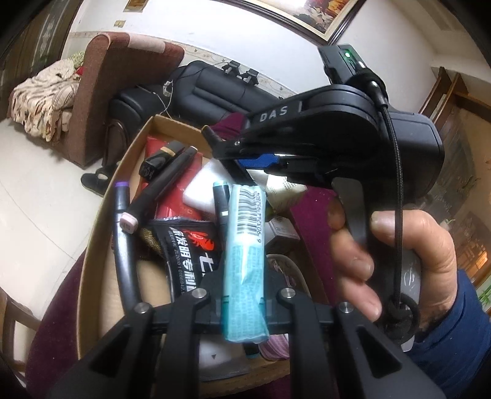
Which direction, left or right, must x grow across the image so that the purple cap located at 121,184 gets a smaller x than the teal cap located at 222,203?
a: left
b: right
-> b
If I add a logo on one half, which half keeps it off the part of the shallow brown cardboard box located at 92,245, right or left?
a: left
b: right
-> b
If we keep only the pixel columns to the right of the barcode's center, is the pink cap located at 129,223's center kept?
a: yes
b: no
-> b
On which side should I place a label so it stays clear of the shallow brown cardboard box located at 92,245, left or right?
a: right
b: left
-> a
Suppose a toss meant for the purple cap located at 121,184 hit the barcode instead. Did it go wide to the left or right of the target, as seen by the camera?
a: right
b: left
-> a
